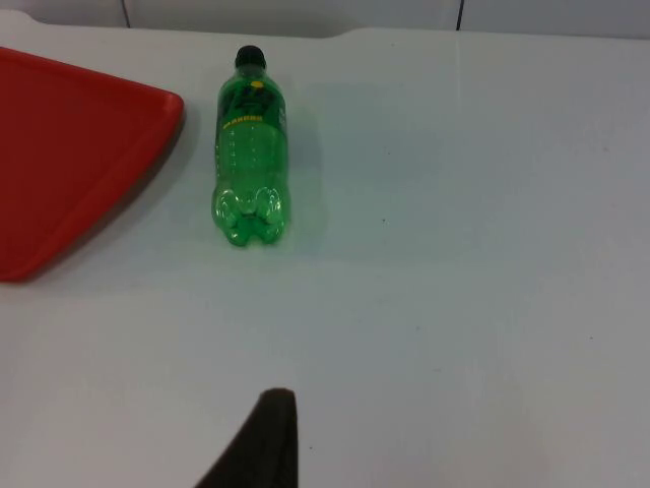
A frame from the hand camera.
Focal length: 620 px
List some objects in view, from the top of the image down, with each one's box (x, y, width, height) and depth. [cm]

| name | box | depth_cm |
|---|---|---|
| green plastic bottle | [212, 46, 77, 200] | 47.8 |
| red tray | [0, 48, 183, 233] | 59.6 |

